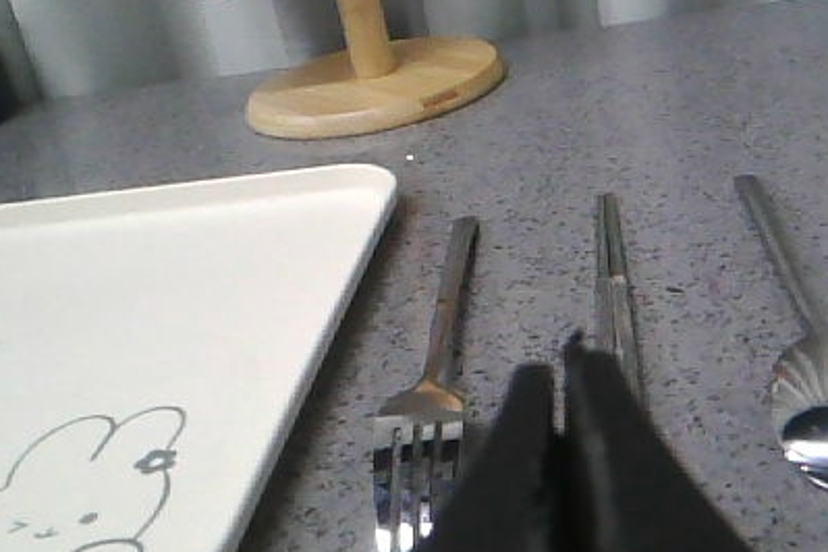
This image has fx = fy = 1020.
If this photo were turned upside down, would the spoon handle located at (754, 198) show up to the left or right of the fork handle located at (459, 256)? left
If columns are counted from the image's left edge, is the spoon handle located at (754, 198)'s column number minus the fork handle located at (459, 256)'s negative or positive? positive
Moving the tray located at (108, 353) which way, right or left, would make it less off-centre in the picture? right
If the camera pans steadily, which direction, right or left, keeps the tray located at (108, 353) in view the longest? left
